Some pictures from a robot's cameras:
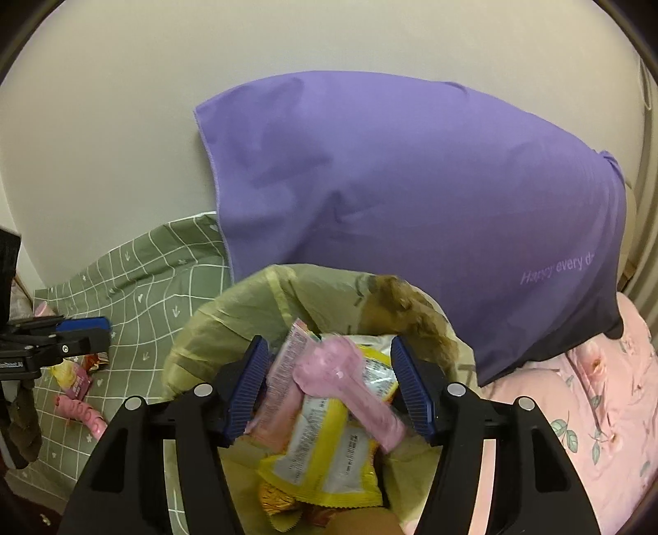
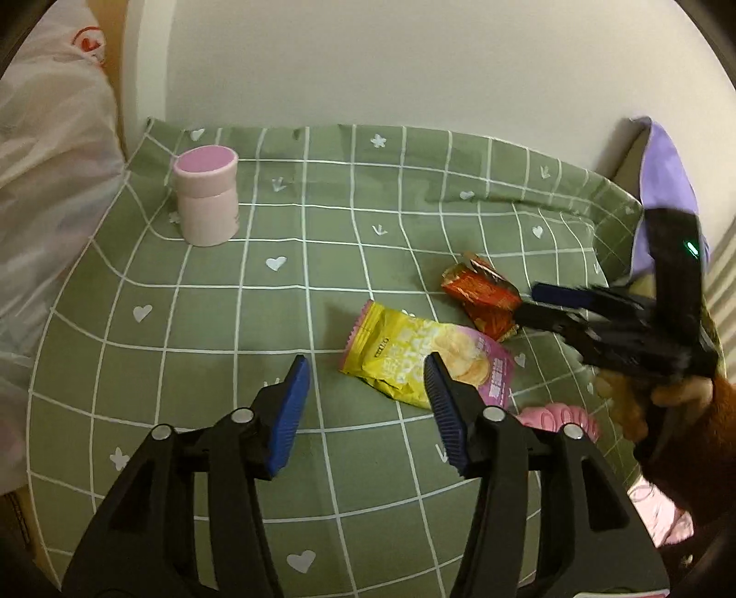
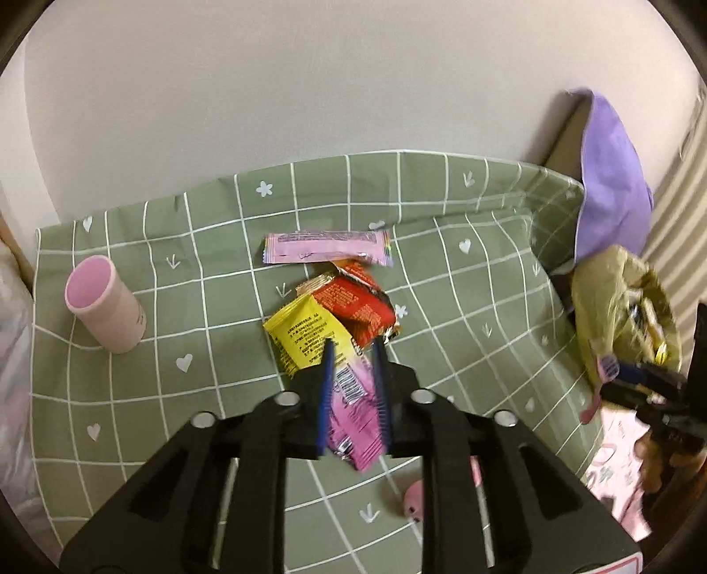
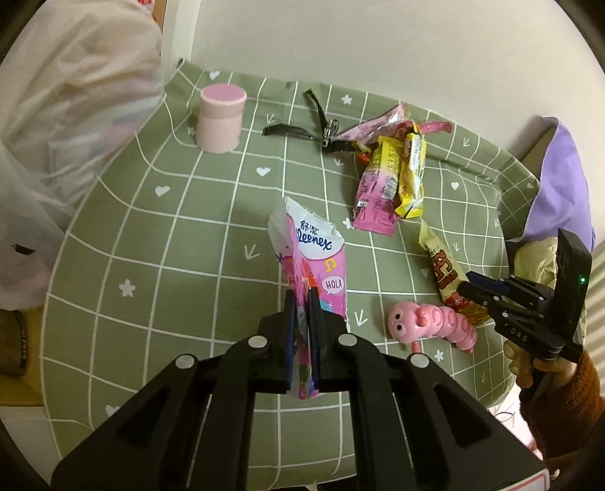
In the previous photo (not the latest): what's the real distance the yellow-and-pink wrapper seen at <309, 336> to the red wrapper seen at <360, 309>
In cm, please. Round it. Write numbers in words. Five centimetres
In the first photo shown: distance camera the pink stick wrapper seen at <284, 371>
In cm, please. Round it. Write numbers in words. Sixteen centimetres
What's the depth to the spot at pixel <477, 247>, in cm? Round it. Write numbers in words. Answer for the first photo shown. Twenty-eight centimetres
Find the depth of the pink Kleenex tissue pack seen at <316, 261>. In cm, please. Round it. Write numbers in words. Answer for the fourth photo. Fourteen centimetres
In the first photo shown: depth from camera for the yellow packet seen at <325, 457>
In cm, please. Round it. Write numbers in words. Twelve centimetres
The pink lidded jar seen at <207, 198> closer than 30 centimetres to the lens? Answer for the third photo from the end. Yes
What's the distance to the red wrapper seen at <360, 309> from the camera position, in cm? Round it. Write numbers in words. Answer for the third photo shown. Twenty-one centimetres
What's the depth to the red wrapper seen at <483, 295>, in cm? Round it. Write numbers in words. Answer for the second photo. Twenty-one centimetres
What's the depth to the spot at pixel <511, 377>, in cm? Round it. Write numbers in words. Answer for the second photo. Twenty centimetres
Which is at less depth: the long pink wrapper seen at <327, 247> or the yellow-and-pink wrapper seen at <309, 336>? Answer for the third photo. The yellow-and-pink wrapper
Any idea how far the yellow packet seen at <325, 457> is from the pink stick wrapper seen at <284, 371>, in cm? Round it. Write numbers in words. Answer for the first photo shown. Seven centimetres
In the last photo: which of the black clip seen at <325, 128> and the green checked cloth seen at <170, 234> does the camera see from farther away The black clip
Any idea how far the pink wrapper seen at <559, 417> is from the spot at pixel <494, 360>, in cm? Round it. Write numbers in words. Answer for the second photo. Seven centimetres
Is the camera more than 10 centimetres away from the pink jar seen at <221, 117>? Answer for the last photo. Yes
